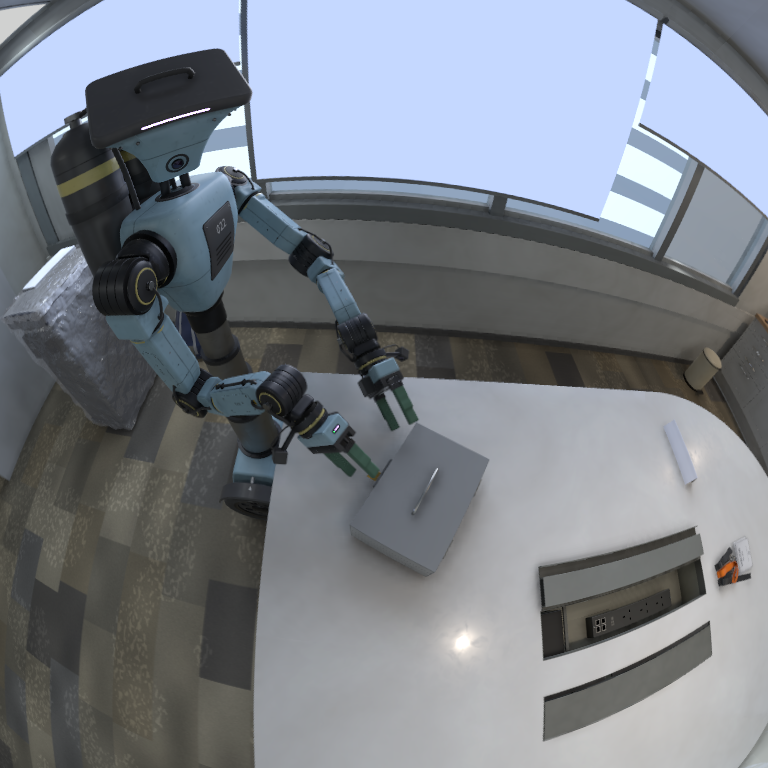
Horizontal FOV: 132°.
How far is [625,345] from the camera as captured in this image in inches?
89.48

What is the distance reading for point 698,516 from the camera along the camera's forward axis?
604 millimetres

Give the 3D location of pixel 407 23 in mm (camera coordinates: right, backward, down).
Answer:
(99, -799, -1513)

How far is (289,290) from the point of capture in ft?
6.547

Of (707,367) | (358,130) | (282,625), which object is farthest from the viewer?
(707,367)

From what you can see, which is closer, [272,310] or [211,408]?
[211,408]

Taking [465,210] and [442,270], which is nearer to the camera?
[465,210]

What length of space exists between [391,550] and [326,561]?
0.140 metres

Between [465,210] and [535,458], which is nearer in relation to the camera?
[535,458]

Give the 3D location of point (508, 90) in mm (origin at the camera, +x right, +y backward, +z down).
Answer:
(565, -1017, -1332)

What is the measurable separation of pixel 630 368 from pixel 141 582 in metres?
3.621

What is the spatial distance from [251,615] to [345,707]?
1.016m

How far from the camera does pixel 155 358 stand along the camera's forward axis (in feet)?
1.745

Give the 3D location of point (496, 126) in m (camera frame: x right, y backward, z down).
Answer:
(0.528, -1.172, -1.209)

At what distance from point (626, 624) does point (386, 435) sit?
792 mm

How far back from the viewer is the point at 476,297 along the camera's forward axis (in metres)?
2.019

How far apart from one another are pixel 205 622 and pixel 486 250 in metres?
2.385

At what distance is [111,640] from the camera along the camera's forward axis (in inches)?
34.61

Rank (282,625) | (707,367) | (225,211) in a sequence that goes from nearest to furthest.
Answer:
1. (282,625)
2. (225,211)
3. (707,367)

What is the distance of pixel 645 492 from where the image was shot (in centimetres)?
66.3

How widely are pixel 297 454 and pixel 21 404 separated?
2595mm

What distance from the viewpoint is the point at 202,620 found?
1.075 metres

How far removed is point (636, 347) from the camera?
2.281m
